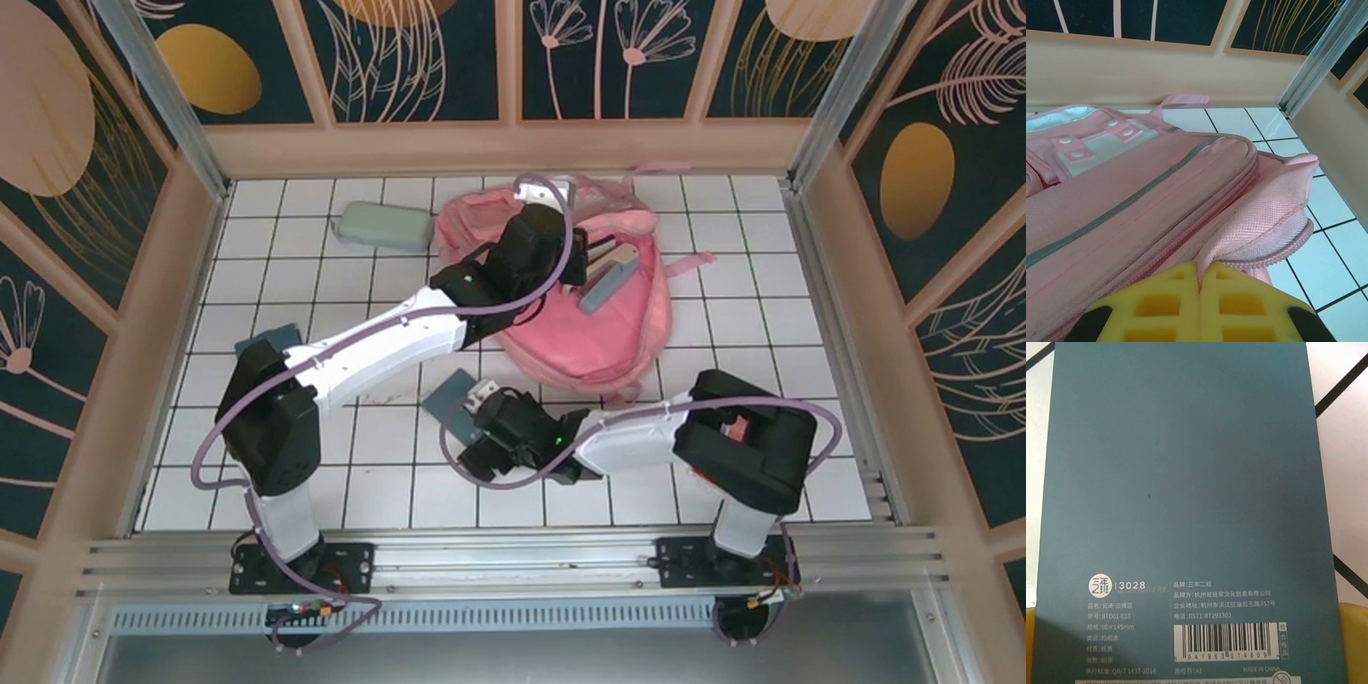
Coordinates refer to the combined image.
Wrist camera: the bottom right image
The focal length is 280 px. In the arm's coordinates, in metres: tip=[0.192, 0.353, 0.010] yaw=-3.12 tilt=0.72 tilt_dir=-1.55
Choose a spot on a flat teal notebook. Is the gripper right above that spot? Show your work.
Flat teal notebook: at (1180, 484)
Spot straight below the gripper: (1185, 619)
Gap right in the picture ≈ -0.001 m
Gap up in the picture ≈ 0.045 m
Picture right, in the arm's axes = (cos(yaw), sin(yaw)) = (cos(-3.12), sin(-3.12)) = (-1.000, -0.022)
Picture up, in the arm's axes = (-sin(yaw), cos(yaw)) = (0.022, -1.000)
Move = gap right × picture right + gap up × picture up = -0.001 × (-1.000, -0.022) + 0.045 × (0.022, -1.000) = (0.002, -0.045) m
Goal = tip + move = (0.192, 0.353) + (0.002, -0.045) = (0.194, 0.308) m
Distance to move = √(0.002² + (-0.045)²) = 0.045 m
Lined up (within 0.02 m)? 0.045 ≥ 0.02, so no
